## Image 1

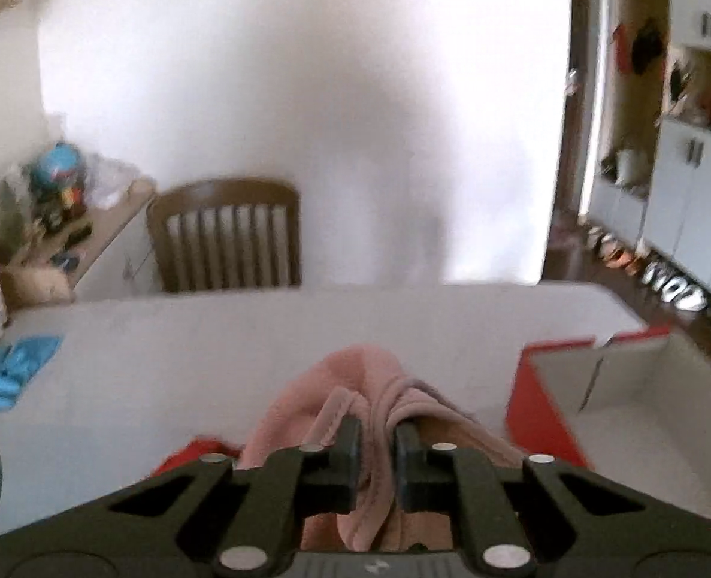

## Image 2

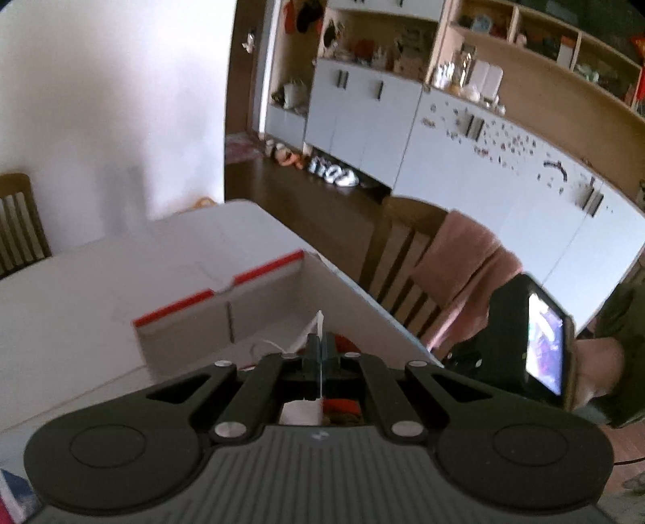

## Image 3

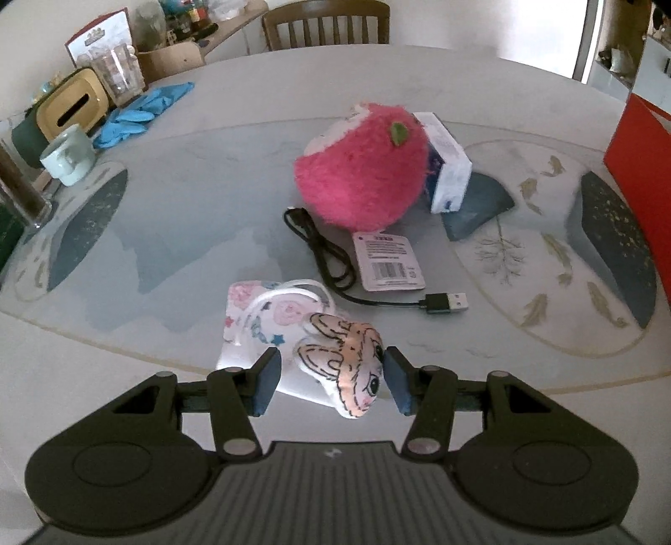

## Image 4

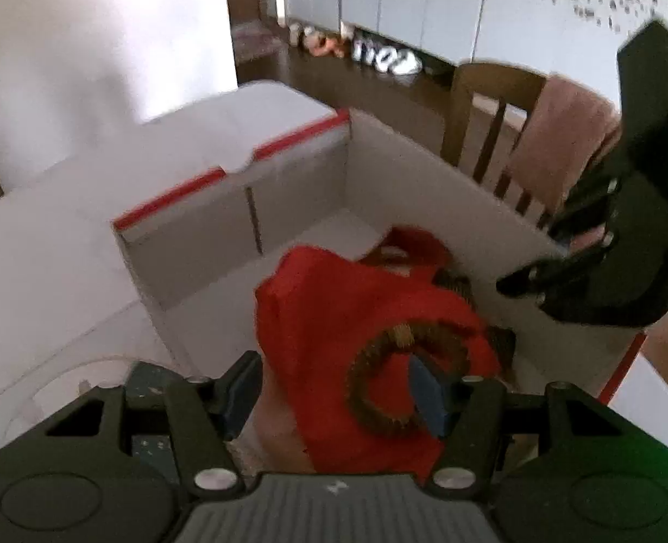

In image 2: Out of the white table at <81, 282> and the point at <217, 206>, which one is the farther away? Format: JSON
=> {"estimate": "point at <217, 206>"}
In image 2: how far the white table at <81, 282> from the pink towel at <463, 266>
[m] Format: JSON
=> {"estimate_m": 0.74}
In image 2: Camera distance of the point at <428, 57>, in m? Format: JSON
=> {"estimate_m": 1.52}
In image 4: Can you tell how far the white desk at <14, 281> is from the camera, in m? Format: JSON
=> {"estimate_m": 0.33}
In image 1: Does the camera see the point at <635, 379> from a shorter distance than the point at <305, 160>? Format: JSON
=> {"estimate": true}
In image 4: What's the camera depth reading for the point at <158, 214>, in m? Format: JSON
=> {"estimate_m": 0.25}
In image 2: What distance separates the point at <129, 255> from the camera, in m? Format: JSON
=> {"estimate_m": 0.43}
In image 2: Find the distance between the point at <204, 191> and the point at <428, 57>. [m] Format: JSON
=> {"estimate_m": 1.63}
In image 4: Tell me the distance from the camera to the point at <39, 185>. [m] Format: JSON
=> {"estimate_m": 0.42}
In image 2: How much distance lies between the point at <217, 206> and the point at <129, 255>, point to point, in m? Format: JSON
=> {"estimate_m": 0.21}
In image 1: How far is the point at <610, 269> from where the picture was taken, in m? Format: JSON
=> {"estimate_m": 2.38}
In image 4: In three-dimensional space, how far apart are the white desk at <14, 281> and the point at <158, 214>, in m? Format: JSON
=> {"estimate_m": 0.24}
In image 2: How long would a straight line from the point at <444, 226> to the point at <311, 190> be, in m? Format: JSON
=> {"estimate_m": 1.69}
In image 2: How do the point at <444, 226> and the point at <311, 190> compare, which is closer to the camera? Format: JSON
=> {"estimate": "point at <444, 226>"}
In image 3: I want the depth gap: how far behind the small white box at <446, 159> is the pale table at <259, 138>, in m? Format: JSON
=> {"estimate_m": 0.12}
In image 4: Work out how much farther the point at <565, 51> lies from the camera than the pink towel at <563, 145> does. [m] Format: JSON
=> {"estimate_m": 0.76}
